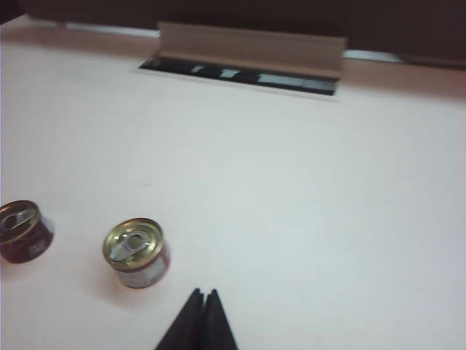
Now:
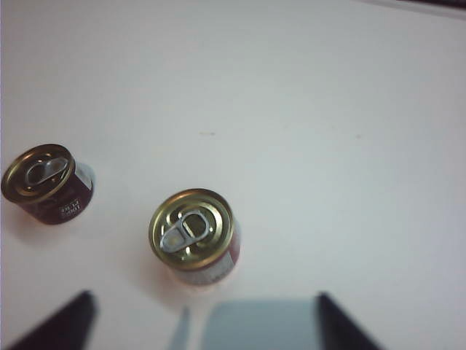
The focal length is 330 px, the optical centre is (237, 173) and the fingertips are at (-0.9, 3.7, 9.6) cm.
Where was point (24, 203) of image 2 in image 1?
[1, 243]
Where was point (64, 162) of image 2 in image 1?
[32, 212]
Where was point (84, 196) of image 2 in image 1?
[48, 238]
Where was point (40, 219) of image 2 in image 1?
[11, 258]
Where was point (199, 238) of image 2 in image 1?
[139, 249]
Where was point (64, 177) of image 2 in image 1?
[33, 222]
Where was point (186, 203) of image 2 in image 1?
[130, 228]
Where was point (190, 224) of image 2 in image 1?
[133, 241]
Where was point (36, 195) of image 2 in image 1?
[10, 237]
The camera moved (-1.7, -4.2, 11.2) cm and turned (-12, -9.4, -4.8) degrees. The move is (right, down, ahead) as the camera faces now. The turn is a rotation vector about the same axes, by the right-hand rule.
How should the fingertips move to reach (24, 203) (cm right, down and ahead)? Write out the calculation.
Same point in image 1: (1, 243)
Lens distortion: small
Without the rotation = (1, 243) rotated by (12, 9.4, 4.8) degrees = (76, 154)
Disparity in x = 76 - 24 = 52 px
Pixels from centre = 76 - 237 = -161 px
Depth = (focal length * move right - pixels from centre * move ahead) / disparity = (330 * (-1.7) - (-161) * 11.2) / 52 = (-561 - (-1803.2)) / 52 = 1242.2 / 52 = 23.9 cm
Right of the camera: about -15.3 cm
Down from the camera: about 2.1 cm
From the fingertips = (right, down, depth) - fingertips = (-15.3, 2.1, 23.9) - (-0.9, 3.7, 9.6) = (-14.4, -1.6, 14.3) cm
Is that point where the fingertips would close? no
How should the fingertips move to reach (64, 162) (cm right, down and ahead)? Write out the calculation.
Same point in image 1: (32, 212)
Lens distortion: small
Without the rotation = (32, 212) rotated by (12, 9.4, 4.8) degrees = (101, 128)
Disparity in x = 101 - 64 = 37 px
Pixels from centre = 101 - 237 = -136 px
Depth = (focal length * move right - pixels from centre * move ahead) / disparity = (330 * (-1.7) - (-136) * 11.2) / 37 = (-561 - (-1523.2)) / 37 = 962.2 / 37 = 26.0 cm
Right of the camera: about -13.5 cm
Down from the camera: about -0.9 cm
From the fingertips = (right, down, depth) - fingertips = (-13.5, -0.9, 26.0) - (-0.9, 3.7, 9.6) = (-12.6, -4.6, 16.4) cm
Is that point where the fingertips would close? no
